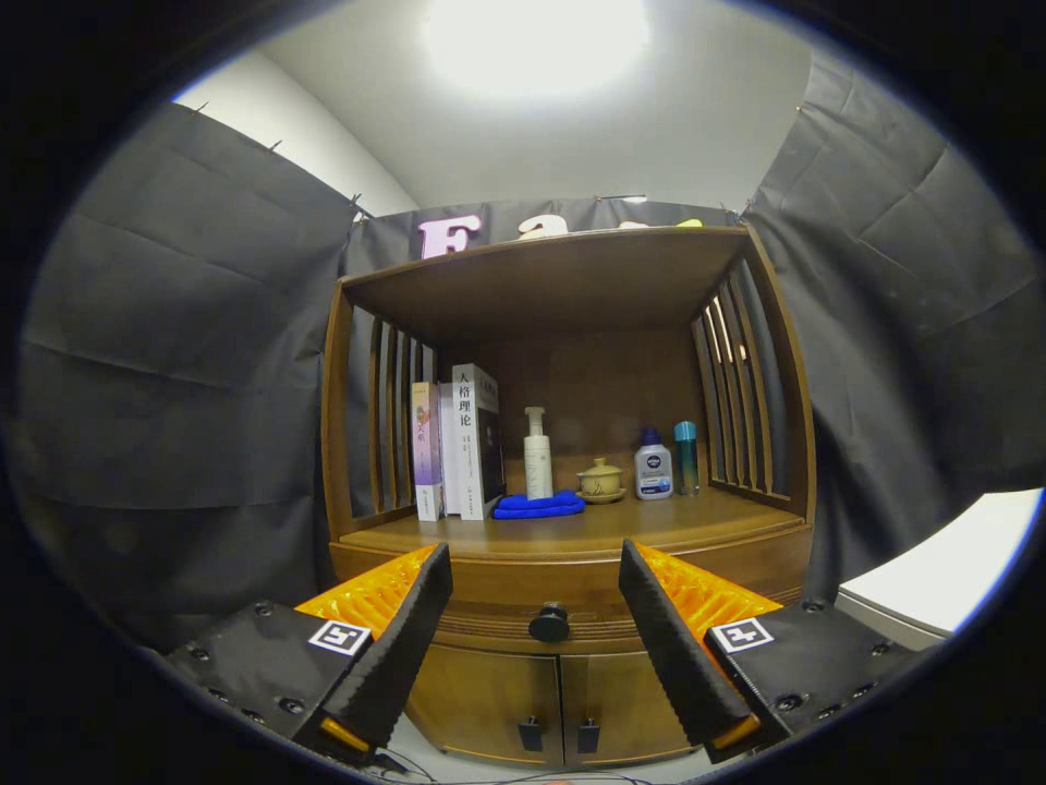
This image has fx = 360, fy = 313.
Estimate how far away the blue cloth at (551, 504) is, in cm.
53.8
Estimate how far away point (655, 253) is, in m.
0.39
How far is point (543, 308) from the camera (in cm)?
56.4
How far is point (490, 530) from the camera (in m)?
0.44
